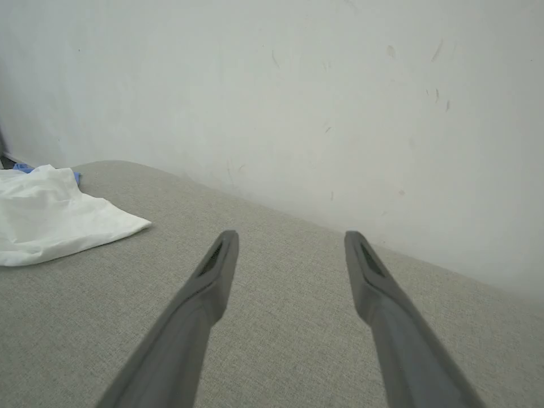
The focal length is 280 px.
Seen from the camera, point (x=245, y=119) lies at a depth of 23.2 in.
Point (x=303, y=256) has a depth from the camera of 14.2 in.
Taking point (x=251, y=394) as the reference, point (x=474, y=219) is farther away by 8.5 in.
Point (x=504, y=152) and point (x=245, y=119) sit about 17.9 in from each other.
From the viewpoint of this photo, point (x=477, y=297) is 12.6 in away.
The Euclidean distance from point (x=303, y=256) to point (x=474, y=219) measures 11.6 in.
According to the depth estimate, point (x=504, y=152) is 14.4 in from the camera.
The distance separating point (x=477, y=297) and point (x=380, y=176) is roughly 9.3 in.
